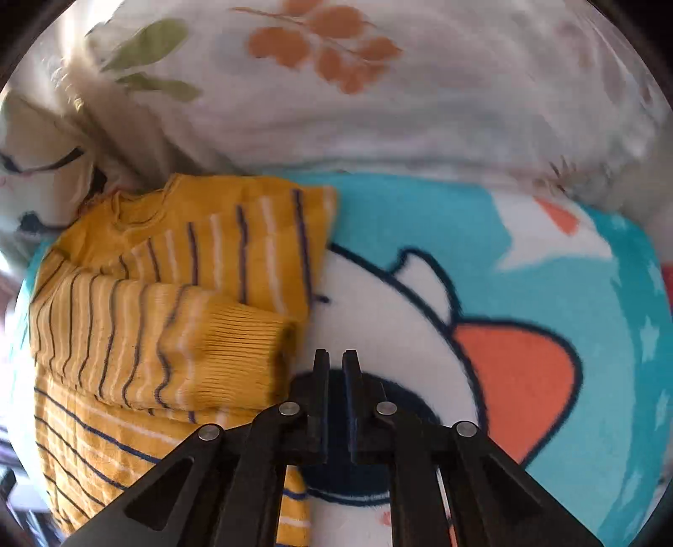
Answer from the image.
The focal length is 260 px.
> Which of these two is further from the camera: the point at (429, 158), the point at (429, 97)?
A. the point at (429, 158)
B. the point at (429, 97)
A. the point at (429, 158)
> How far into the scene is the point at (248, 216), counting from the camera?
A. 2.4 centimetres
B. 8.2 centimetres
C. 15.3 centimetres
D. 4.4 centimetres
C. 15.3 centimetres
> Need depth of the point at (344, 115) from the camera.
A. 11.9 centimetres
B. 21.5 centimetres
A. 11.9 centimetres
